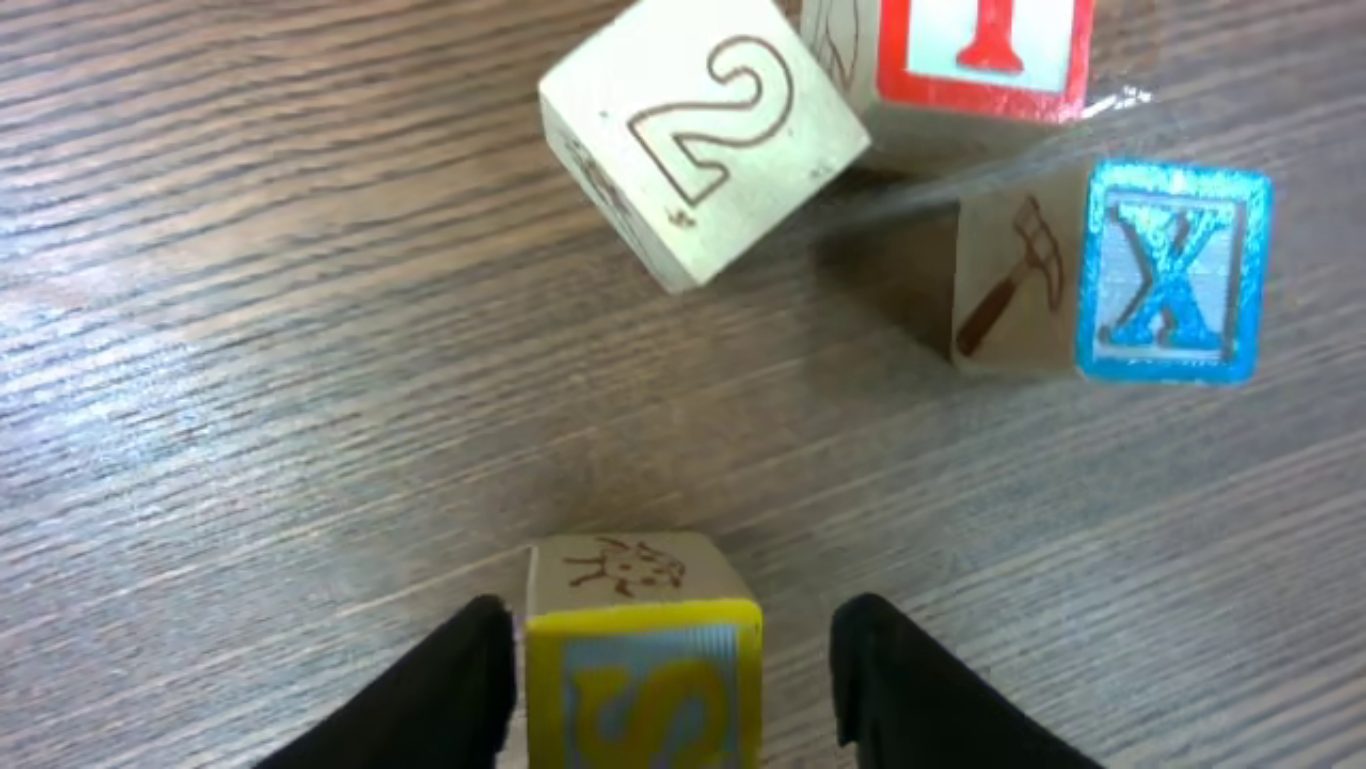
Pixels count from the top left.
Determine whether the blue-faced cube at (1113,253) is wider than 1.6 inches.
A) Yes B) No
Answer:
B
